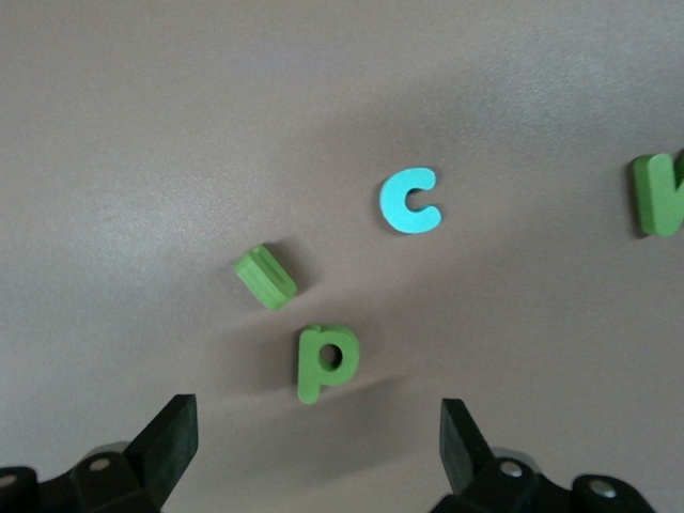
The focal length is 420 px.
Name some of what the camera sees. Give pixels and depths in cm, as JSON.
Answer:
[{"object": "green block", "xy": [266, 278], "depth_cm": 15.0}]

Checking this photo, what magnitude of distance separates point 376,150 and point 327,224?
0.04 metres

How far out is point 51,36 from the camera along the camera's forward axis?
15.5 centimetres

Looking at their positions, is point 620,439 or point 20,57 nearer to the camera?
point 20,57

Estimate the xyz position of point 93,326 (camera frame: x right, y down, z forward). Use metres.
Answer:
(-0.108, 0.028, 0.176)

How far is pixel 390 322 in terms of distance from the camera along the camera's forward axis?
17.5 centimetres

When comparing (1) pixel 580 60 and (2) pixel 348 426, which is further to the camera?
(2) pixel 348 426

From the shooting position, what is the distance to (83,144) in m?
0.16

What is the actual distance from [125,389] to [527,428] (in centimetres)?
17.9

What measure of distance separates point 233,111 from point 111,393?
133 mm

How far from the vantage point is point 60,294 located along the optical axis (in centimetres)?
17.4

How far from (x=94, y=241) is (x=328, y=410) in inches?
4.81

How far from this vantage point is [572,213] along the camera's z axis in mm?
165

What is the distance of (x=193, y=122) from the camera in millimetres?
160

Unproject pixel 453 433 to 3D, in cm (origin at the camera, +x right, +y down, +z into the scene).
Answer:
(3.5, 5.5, 13.1)

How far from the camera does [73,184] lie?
16.5 centimetres

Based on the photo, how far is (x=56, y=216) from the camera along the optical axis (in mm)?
168
